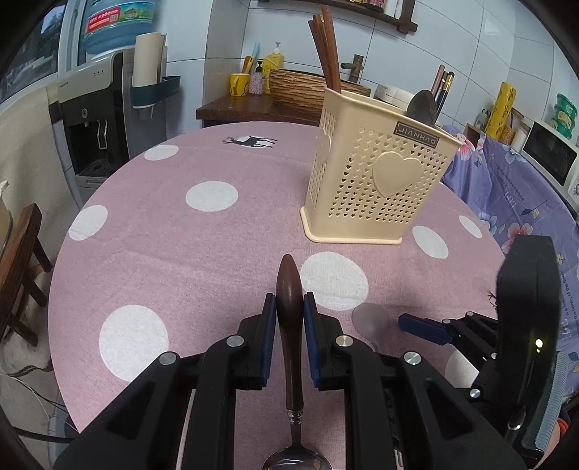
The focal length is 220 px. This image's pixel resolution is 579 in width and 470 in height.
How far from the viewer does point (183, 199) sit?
263 millimetres

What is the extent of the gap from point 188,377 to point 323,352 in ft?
0.160

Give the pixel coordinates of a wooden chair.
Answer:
(21, 267)

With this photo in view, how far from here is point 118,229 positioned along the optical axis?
209 mm

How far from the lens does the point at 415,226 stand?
12.02 inches

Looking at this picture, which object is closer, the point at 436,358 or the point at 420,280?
the point at 436,358

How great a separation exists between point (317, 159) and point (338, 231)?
0.082m

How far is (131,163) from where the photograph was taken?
12.28 inches

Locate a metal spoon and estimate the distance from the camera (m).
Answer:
(288, 325), 0.114 m

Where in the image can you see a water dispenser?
(97, 119)

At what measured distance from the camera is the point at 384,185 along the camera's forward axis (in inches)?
7.72

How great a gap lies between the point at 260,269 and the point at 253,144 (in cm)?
30.0

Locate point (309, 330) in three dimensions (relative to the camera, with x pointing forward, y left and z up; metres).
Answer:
(0.087, -0.008, -0.036)

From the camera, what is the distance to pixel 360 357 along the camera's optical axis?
0.065m

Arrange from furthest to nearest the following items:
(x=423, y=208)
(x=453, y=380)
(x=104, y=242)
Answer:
(x=423, y=208) → (x=104, y=242) → (x=453, y=380)

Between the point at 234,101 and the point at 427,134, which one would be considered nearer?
the point at 427,134

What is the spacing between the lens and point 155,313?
15.7 centimetres

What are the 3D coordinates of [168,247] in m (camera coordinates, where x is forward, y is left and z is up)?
(0.207, 0.126, -0.005)

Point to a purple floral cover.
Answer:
[521,195]

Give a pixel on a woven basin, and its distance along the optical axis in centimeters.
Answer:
[300, 90], 58.2 centimeters

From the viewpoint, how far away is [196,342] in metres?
0.150

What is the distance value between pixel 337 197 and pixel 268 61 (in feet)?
3.116

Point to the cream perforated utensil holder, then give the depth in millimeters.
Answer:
(376, 180), 190 millimeters
